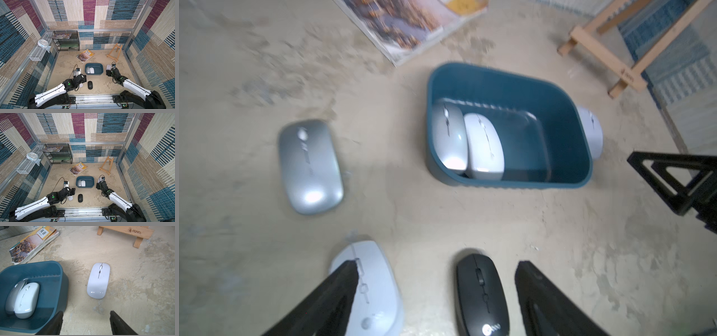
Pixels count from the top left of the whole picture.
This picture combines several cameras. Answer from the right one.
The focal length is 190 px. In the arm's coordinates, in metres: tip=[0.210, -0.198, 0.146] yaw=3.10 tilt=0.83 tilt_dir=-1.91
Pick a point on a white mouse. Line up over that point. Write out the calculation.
White mouse: pixel (592, 131)
Spot straight below the gripper: (403, 246)
Offset right in the picture ≈ 0.333 m
Offset up in the picture ≈ 0.176 m
Picture right, in the arm's axes = (cos(yaw), sin(yaw)) = (cos(3.10), sin(3.10)) = (-0.999, 0.042)
Picture up, in the arm's axes = (-sin(yaw), cos(yaw)) = (-0.042, -0.999)
Move = offset right × picture right + offset up × picture up = 0.333 × (-0.999, 0.042) + 0.176 × (-0.042, -0.999) = (-0.340, -0.162) m
New position = tip + move = (0.210, -0.198) + (-0.340, -0.162) = (-0.130, -0.360) m
Distance to move = √((-0.340)² + (-0.162)²) = 0.377 m
Lined up to begin with (within 0.02 m)? 0.377 ≥ 0.02, so no
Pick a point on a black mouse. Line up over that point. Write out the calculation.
Black mouse: pixel (480, 291)
Spot straight below the gripper: (403, 246)
Offset right in the picture ≈ 0.085 m
Offset up in the picture ≈ -0.045 m
Picture right, in the arm's axes = (cos(yaw), sin(yaw)) = (cos(3.10), sin(3.10)) = (-0.999, 0.042)
Picture up, in the arm's axes = (-sin(yaw), cos(yaw)) = (-0.042, -0.999)
Move = offset right × picture right + offset up × picture up = 0.085 × (-0.999, 0.042) + (-0.045) × (-0.042, -0.999) = (-0.083, 0.049) m
New position = tip + move = (0.210, -0.198) + (-0.083, 0.049) = (0.127, -0.149) m
Distance to move = √((-0.083)² + 0.049²) = 0.096 m
Lined up to begin with (within 0.02 m)? 0.096 ≥ 0.02, so no
